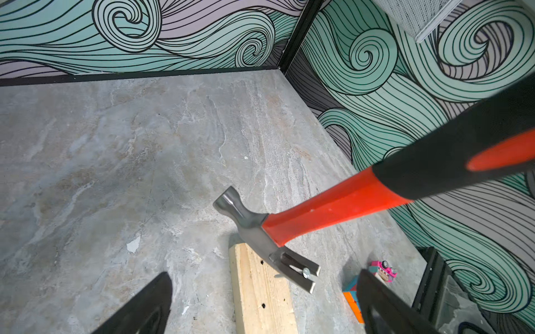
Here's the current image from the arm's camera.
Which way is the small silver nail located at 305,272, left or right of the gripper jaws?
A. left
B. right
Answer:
B
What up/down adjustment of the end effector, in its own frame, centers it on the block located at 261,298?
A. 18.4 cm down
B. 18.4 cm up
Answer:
A
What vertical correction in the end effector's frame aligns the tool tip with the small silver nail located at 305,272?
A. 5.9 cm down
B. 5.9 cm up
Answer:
A
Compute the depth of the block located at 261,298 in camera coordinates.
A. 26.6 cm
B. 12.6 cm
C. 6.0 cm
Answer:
A
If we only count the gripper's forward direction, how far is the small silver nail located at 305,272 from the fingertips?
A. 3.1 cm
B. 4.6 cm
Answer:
B
